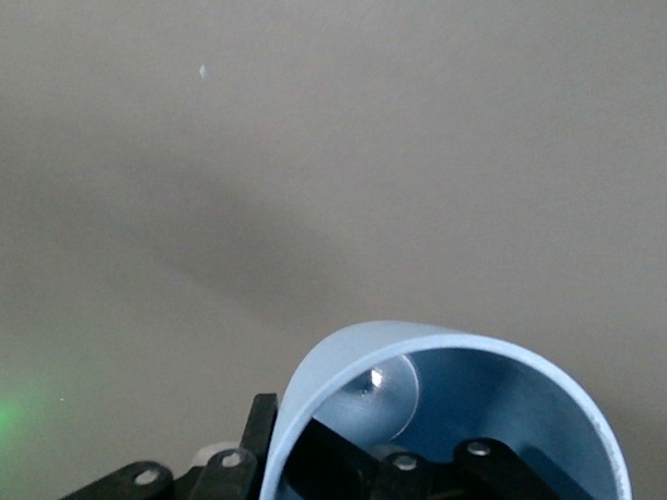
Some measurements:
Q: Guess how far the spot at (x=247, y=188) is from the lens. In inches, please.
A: The camera is 14 inches from the spot at (x=247, y=188).
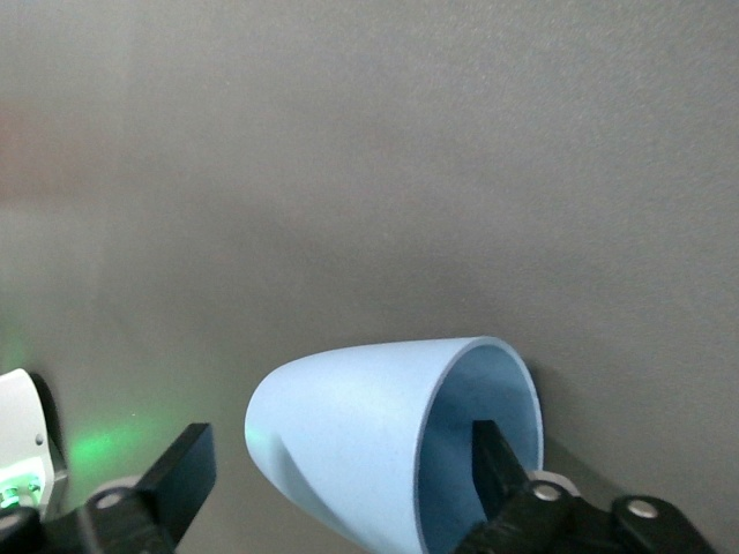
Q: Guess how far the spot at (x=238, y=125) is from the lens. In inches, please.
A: The camera is 11 inches from the spot at (x=238, y=125).
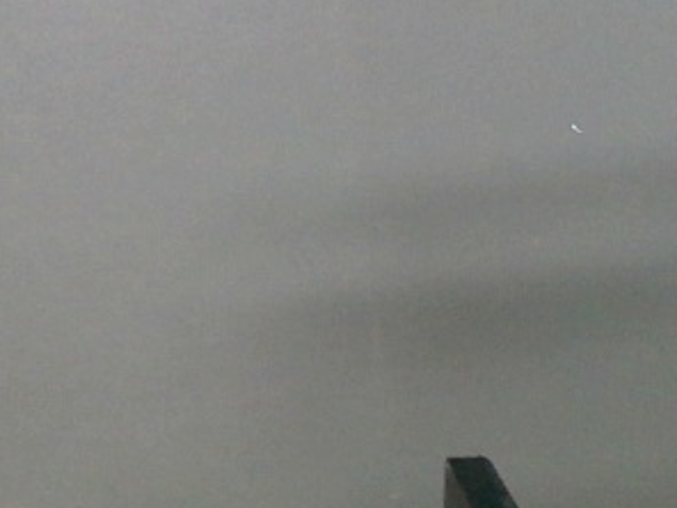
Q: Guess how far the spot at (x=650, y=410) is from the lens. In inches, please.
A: The camera is 25 inches from the spot at (x=650, y=410).
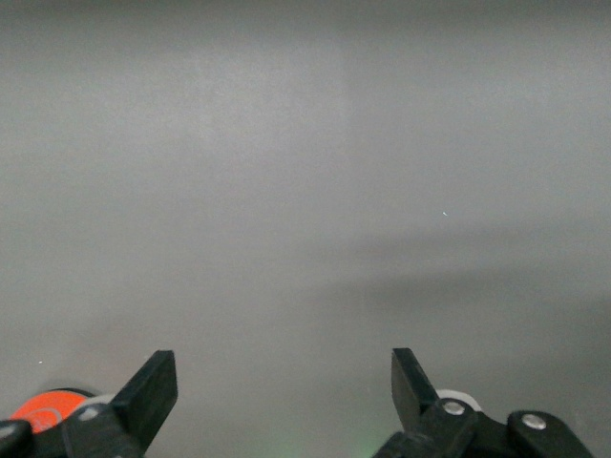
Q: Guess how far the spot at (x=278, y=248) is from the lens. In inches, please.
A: The camera is 23 inches from the spot at (x=278, y=248).
